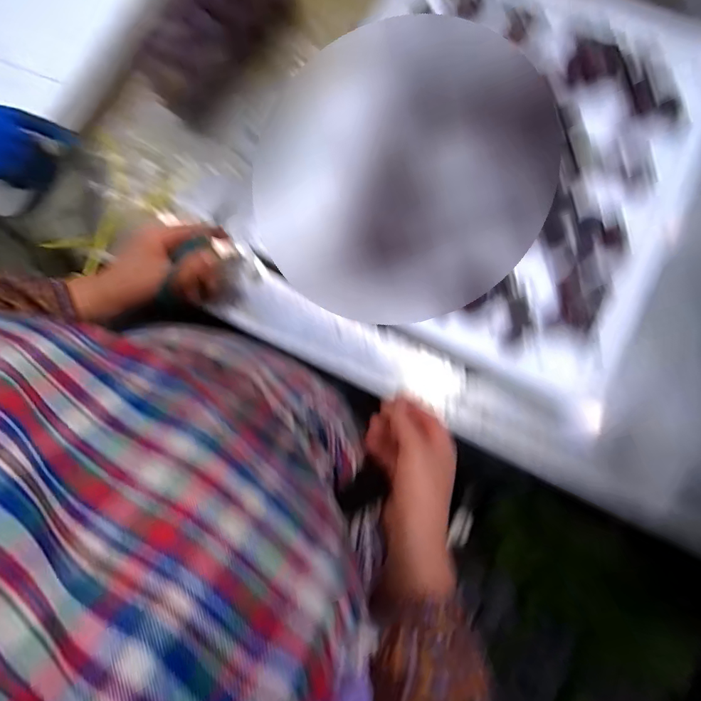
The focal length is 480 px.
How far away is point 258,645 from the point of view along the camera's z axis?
173 mm

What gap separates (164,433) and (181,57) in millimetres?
488

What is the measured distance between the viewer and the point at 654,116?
0.50m

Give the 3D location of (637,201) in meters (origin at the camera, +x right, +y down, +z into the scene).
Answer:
(0.298, -0.156, 0.486)

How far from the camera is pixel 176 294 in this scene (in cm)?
47.3

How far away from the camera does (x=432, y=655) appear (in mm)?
336

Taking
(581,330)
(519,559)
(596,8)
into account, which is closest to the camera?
(581,330)

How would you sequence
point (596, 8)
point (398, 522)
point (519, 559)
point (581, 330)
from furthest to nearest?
1. point (519, 559)
2. point (596, 8)
3. point (581, 330)
4. point (398, 522)

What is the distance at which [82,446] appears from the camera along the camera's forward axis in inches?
8.06

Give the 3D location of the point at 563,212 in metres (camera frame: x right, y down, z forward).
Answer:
(0.219, -0.144, 0.482)

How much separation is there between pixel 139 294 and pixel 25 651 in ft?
1.18

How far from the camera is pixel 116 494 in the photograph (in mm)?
195

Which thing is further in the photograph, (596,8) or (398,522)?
(596,8)

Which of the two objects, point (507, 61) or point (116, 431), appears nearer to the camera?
point (116, 431)

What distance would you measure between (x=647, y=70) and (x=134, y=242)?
580 mm

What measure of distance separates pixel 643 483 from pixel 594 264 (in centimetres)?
21.6

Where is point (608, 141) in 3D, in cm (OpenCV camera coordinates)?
(27.6, -22.5, 49.5)

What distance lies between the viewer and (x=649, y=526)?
1.482ft

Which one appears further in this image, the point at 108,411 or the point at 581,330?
the point at 581,330

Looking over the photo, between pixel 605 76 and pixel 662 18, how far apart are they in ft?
0.33

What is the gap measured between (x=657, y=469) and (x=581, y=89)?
40.5cm

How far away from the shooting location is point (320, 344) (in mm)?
514

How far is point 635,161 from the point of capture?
0.49 metres
